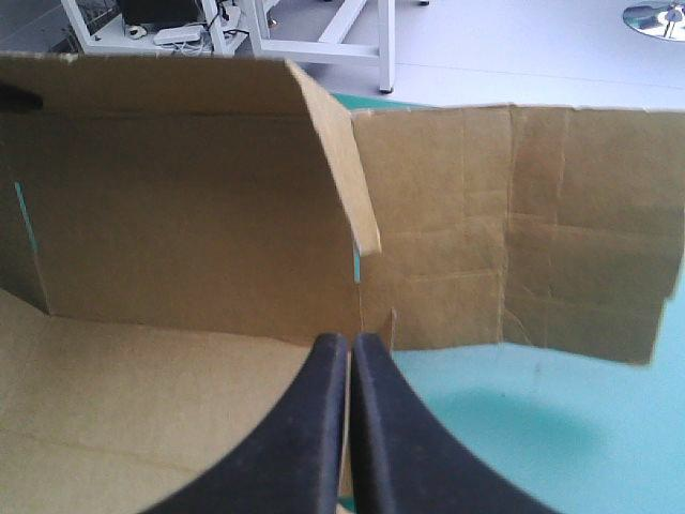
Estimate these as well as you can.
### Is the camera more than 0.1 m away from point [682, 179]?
Yes

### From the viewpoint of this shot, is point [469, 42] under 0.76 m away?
No

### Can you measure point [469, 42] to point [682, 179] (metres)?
1.70 m

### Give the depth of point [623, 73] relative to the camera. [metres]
1.61 m

